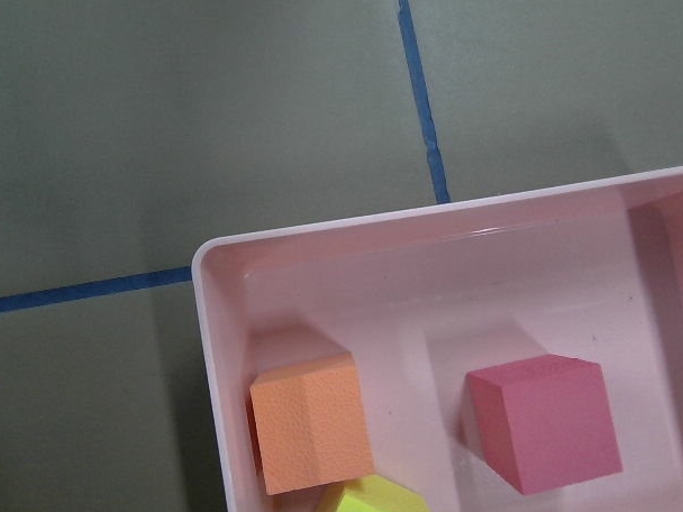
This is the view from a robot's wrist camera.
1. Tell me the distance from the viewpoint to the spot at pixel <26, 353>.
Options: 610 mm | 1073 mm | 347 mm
347 mm
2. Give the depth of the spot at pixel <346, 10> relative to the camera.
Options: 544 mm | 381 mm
381 mm
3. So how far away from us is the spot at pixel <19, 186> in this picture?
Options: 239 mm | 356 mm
356 mm
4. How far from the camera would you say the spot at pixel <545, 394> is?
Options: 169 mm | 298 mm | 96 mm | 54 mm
298 mm
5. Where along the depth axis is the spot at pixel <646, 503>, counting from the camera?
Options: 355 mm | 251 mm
355 mm
